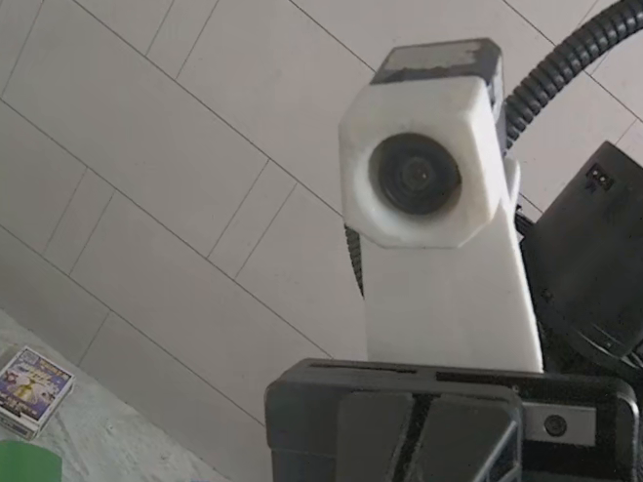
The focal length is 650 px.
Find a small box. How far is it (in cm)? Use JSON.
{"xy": [27, 389], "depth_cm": 64.0}
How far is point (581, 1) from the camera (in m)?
0.596
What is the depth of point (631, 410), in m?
0.179
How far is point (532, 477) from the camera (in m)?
0.182
